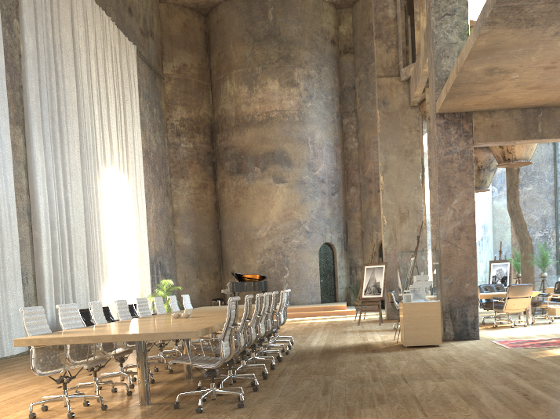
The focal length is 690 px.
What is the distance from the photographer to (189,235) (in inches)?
1039

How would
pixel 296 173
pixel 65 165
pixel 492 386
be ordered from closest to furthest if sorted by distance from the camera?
pixel 492 386 → pixel 65 165 → pixel 296 173

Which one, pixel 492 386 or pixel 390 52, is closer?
pixel 492 386

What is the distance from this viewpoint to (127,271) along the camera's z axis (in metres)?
19.7

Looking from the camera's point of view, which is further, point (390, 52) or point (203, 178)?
point (203, 178)

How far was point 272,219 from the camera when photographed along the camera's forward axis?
84.0 feet

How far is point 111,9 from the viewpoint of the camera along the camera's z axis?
2132 centimetres

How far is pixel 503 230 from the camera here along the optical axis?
26.6 metres

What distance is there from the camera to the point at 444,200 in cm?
1178

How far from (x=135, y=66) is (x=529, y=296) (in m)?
14.3

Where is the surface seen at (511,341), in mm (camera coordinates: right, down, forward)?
(3761, 2102, 10839)

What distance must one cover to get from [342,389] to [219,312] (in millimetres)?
3493

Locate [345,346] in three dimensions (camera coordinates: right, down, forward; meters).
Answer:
(1.12, 2.32, 11.56)

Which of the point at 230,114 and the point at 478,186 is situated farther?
the point at 230,114

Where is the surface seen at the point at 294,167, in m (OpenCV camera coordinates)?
(0.54, -1.47, 25.80)

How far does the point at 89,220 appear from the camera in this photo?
17.1 metres

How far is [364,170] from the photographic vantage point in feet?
88.3

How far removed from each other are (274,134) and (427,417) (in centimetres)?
2114

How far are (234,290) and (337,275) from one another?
4464mm

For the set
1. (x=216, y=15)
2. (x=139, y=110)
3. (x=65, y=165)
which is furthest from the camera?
(x=216, y=15)

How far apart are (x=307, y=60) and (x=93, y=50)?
9572 millimetres

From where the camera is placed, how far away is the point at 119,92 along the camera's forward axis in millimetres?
20632

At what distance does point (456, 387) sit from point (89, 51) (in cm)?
1472
